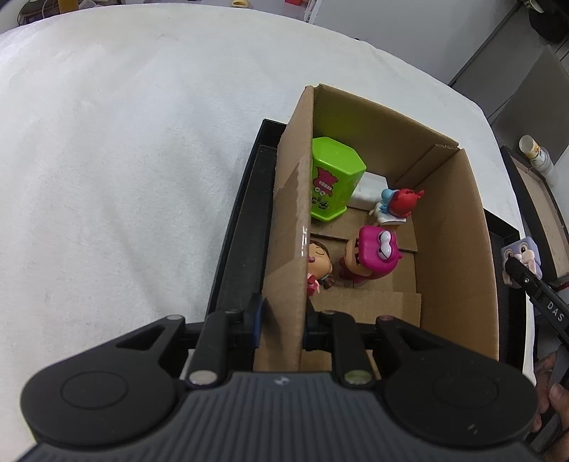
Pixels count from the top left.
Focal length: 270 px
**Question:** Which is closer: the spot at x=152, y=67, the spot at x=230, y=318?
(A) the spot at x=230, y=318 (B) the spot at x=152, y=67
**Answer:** (A) the spot at x=230, y=318

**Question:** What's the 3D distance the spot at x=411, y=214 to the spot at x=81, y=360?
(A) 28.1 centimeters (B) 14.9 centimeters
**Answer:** (A) 28.1 centimeters

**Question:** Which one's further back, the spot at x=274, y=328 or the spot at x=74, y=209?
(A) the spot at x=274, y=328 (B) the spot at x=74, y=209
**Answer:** (B) the spot at x=74, y=209

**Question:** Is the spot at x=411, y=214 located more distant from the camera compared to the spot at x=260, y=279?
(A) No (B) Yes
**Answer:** (B) Yes

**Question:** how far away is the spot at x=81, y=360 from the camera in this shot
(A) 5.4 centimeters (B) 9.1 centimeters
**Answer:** (A) 5.4 centimeters

